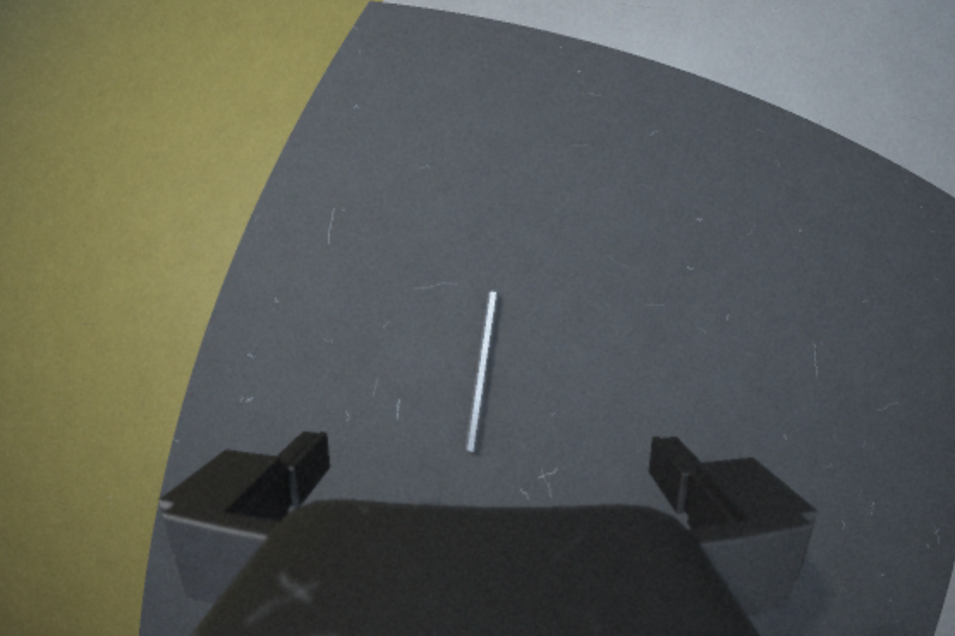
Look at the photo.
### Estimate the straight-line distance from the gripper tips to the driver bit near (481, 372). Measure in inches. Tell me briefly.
1.8 in away.

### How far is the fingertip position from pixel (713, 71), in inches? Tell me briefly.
Around 8.4 in to pixel (713, 71).

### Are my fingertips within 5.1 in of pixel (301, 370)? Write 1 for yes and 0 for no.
1

